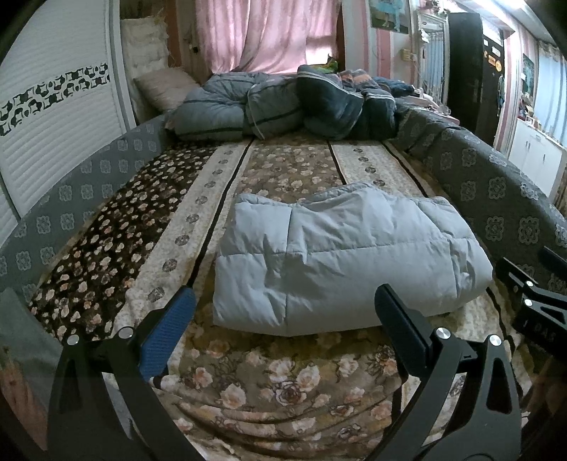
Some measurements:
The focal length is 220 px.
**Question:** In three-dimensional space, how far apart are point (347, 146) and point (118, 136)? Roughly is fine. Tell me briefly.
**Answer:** The distance from point (347, 146) to point (118, 136) is 137 cm.

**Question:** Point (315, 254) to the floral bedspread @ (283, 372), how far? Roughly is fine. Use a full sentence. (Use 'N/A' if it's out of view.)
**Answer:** The distance of point (315, 254) from the floral bedspread @ (283, 372) is about 20 cm.

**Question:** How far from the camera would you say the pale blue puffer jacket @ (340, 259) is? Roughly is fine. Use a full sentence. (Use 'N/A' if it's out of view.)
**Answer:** The pale blue puffer jacket @ (340, 259) sits 33 cm from the camera.

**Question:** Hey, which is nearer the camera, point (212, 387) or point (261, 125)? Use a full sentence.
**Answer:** For point (212, 387) versus point (261, 125), closer to the camera is point (212, 387).

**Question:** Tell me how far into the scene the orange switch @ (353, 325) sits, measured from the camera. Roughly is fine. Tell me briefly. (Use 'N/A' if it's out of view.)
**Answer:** N/A

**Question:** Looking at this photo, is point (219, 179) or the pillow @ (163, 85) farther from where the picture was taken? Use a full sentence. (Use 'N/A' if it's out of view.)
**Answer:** Between the pillow @ (163, 85) and point (219, 179), the one that lies farther from the camera is the pillow @ (163, 85).

